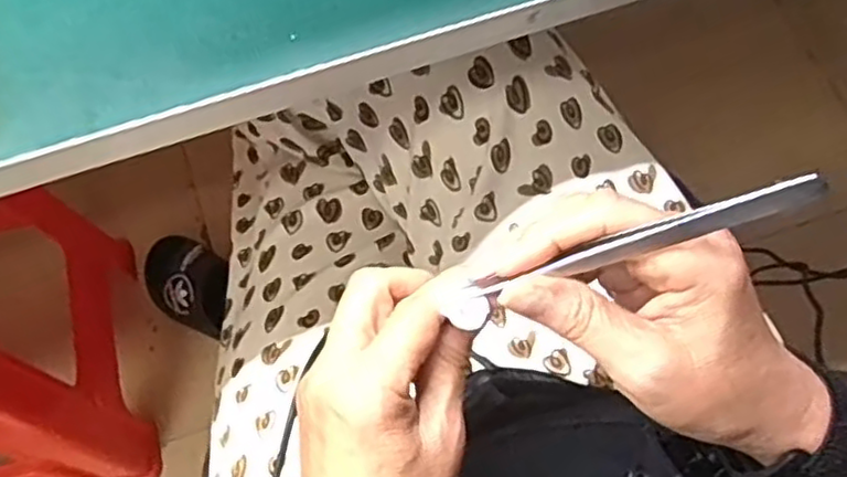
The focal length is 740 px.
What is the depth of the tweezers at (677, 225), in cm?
25.8
